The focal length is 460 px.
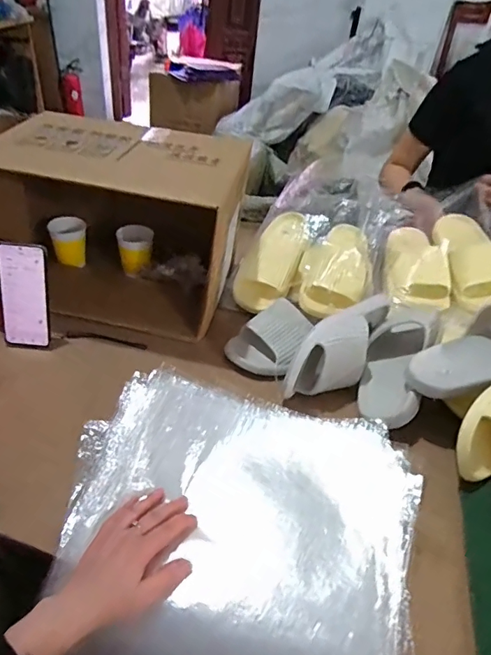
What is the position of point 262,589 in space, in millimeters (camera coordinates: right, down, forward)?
(18, 273, 454)

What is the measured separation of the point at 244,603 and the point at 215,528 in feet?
0.297

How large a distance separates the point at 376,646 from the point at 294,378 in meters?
0.346

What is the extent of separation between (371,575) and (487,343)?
422mm

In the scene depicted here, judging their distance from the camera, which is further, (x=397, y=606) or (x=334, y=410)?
(x=334, y=410)

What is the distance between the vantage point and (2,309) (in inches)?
27.91

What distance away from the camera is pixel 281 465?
0.569 metres

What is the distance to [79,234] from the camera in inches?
35.68

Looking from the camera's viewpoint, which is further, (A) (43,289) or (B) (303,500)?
(A) (43,289)

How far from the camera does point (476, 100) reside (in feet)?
4.150

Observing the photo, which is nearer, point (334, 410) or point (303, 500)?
point (303, 500)

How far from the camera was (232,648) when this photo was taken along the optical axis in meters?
0.417

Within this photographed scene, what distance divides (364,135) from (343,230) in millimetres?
1857

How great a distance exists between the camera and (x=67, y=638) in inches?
14.98

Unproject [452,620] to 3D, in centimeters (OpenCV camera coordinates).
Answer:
(22.5, 32.0, 49.2)

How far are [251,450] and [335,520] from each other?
131mm

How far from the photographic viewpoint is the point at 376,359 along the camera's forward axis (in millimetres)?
792

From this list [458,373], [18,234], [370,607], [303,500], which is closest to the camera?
[370,607]

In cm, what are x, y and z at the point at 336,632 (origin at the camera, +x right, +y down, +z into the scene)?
(9.0, 30.0, 43.0)

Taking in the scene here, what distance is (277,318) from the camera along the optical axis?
792mm

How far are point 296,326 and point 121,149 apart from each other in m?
0.414

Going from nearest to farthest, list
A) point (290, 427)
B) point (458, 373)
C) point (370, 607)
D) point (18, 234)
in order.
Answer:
point (370, 607) < point (290, 427) < point (458, 373) < point (18, 234)

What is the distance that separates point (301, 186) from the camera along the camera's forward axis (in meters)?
1.026
